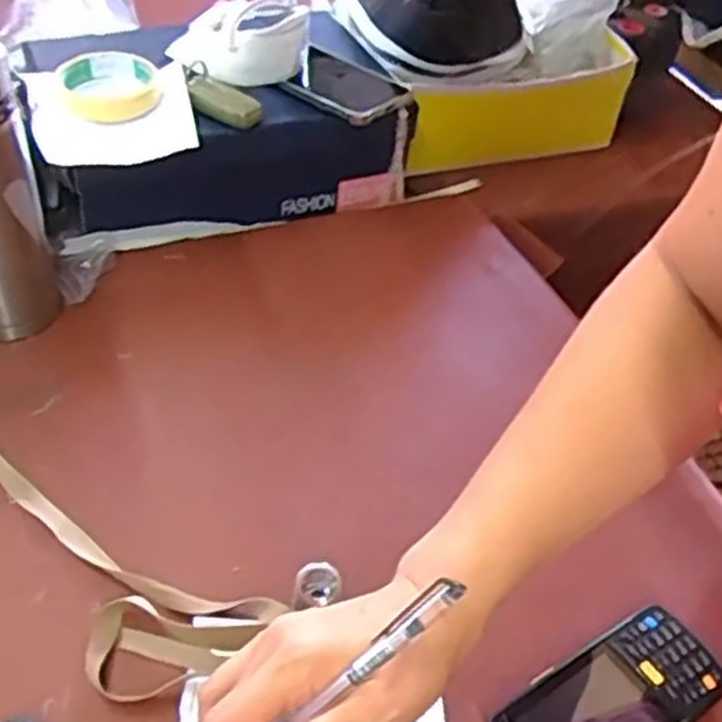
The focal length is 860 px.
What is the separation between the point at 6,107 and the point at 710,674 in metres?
0.572

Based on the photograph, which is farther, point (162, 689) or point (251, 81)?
point (251, 81)

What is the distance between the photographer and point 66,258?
72.2 centimetres

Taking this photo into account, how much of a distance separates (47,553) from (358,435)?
9.34 inches

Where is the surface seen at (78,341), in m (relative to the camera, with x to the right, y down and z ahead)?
(-0.224, -0.016, 0.679)

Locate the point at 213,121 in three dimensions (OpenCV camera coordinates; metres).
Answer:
(-0.125, -0.202, 0.731)

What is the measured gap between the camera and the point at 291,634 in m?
0.395

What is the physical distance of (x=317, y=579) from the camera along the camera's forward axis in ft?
1.689

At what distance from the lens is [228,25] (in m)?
0.760

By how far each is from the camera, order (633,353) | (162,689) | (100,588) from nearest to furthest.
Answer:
1. (633,353)
2. (162,689)
3. (100,588)

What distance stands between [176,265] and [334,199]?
172mm

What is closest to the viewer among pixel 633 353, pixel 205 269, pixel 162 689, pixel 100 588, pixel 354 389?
pixel 633 353

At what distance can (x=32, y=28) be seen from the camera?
90.5 cm

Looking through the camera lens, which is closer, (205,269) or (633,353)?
(633,353)

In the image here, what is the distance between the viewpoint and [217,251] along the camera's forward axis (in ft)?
2.592

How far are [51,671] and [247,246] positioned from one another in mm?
432

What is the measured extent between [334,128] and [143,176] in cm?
18.3

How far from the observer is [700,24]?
0.966 metres

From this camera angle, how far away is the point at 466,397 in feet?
2.223

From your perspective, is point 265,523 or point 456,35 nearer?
point 265,523

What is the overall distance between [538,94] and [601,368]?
0.547 metres

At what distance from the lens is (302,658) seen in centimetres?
38.1

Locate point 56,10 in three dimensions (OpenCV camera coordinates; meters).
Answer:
(-0.319, -0.367, 0.908)
